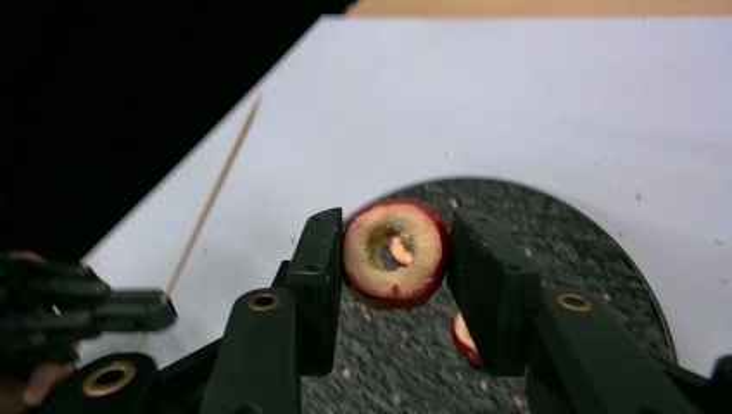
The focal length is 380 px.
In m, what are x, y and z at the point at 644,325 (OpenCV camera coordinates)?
(0.123, 0.052, 0.163)

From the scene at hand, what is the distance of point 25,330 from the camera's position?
229 mm

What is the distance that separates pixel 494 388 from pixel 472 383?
1.1 cm

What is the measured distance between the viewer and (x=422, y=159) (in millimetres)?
307

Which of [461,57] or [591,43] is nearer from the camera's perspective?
[591,43]

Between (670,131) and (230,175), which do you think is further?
(230,175)

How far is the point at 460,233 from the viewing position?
3.76 inches

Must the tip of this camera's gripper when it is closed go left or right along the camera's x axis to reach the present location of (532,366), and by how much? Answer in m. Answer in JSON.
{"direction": "right", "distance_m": 0.022}

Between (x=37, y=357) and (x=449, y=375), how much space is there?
10.12 inches

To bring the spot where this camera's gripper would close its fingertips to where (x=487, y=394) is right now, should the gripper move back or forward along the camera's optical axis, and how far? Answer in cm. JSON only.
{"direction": "forward", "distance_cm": 7.2}

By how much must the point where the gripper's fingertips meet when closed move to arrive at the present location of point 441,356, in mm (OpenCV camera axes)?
(33, 76, 93)

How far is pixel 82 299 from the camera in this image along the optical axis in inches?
9.78

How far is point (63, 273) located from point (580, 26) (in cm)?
44.1

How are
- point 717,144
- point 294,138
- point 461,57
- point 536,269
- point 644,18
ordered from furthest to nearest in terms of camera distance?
1. point 294,138
2. point 461,57
3. point 644,18
4. point 717,144
5. point 536,269

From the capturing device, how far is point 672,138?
0.226 metres

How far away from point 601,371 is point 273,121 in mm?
443

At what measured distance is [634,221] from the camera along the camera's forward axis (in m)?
0.209

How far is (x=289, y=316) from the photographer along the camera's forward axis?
0.209 ft

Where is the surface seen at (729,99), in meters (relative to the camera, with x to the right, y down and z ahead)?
(0.219, -0.065, 0.224)

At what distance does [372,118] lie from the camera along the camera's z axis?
14.53 inches

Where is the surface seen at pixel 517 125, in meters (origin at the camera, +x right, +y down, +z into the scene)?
(0.115, -0.062, 0.284)

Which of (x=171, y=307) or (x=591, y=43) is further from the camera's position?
(x=591, y=43)

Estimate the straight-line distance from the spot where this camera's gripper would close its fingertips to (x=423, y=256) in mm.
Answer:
18

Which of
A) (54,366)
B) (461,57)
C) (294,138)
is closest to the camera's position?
(54,366)

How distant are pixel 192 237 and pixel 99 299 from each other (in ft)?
0.469

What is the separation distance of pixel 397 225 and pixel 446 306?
0.131 m

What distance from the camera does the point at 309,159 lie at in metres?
0.374
